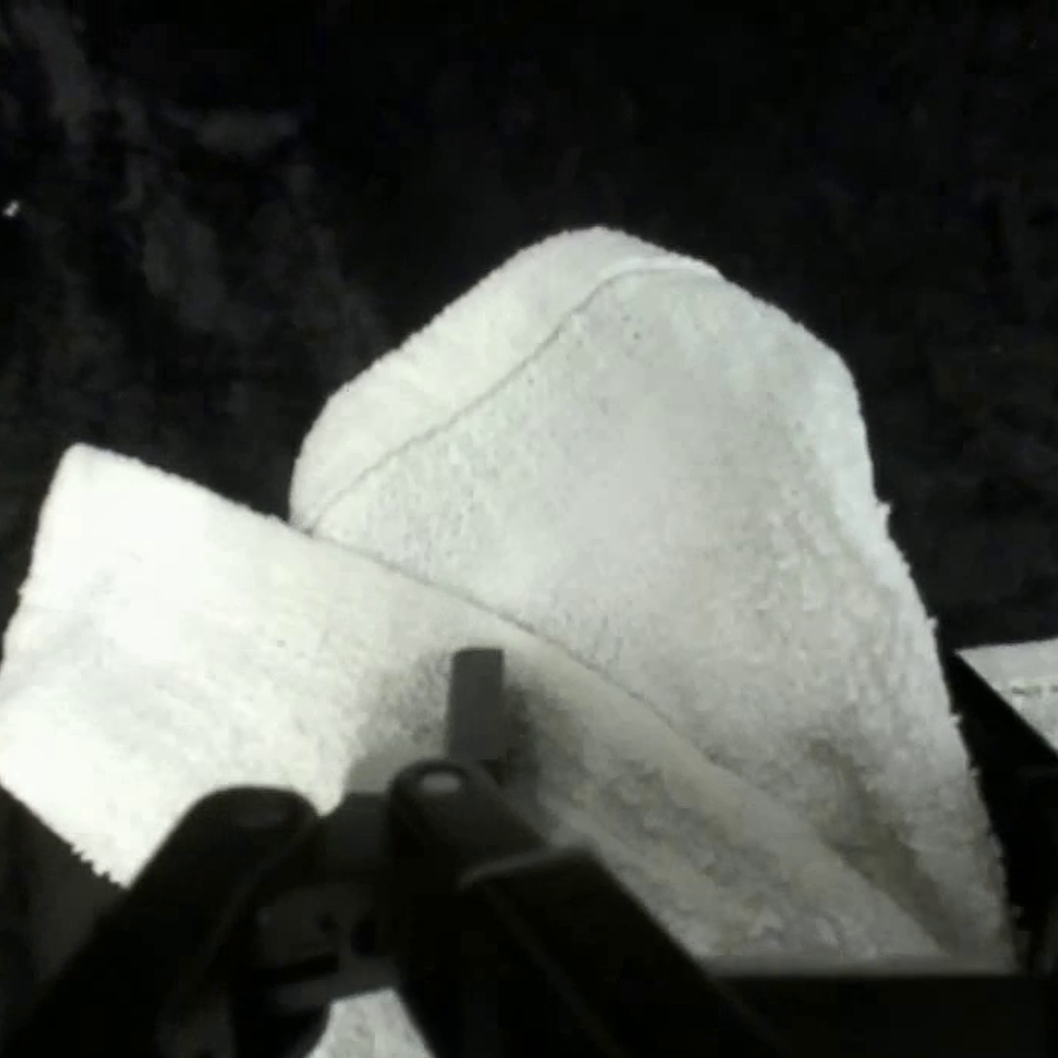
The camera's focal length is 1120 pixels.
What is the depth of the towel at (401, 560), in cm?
15.7
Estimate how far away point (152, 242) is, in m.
0.186
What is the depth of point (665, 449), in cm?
14.4
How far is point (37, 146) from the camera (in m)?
0.187
